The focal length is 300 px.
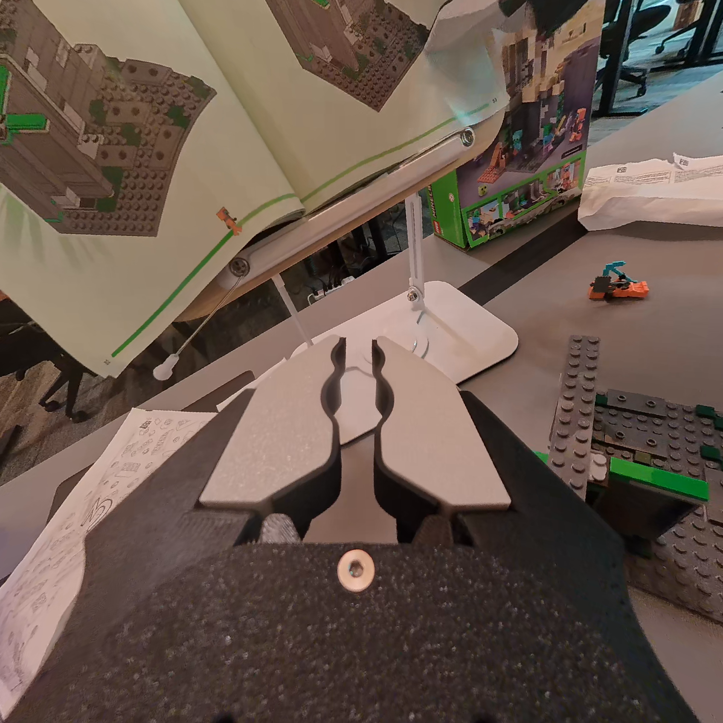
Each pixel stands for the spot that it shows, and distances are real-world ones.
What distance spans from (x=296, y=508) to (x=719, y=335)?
353mm

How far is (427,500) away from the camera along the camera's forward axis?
2.54 inches

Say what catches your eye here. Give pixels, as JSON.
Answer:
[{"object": "grey lego build", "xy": [645, 461]}]

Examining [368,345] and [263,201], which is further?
[368,345]

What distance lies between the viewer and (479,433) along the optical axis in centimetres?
8.0

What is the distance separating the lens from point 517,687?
38 mm

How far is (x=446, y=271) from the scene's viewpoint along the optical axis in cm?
41.8

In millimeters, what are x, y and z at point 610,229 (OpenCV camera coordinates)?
(305, -161, 371)

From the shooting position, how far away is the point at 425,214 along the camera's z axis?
80.03 inches

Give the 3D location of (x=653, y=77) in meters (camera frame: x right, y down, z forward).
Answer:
(2.491, -2.420, 2.588)

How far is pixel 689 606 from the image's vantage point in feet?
0.500

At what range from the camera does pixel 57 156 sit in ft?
0.486

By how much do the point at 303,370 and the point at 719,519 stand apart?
24.3 cm

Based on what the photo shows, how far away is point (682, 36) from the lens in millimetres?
2973

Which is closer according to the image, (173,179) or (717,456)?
(173,179)

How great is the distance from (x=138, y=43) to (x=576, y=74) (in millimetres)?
445

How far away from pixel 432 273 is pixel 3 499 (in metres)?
0.611

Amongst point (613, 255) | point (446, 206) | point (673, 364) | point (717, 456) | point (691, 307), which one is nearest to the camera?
point (717, 456)
